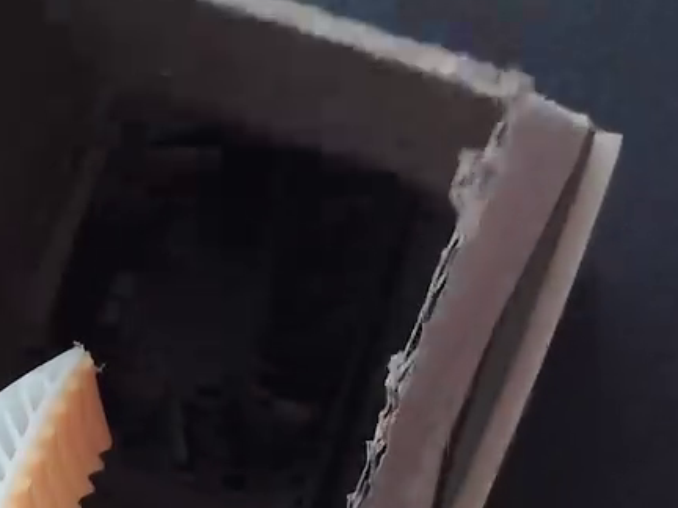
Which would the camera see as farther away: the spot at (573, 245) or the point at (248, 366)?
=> The point at (248, 366)
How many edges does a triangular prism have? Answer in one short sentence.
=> A triangular prism has nine edges.
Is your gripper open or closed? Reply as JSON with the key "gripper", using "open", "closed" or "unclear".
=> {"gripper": "unclear"}
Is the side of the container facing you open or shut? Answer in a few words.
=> open
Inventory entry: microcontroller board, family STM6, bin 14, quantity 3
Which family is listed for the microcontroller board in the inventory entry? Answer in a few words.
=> STM6
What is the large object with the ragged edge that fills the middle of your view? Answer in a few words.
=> a cardboard box
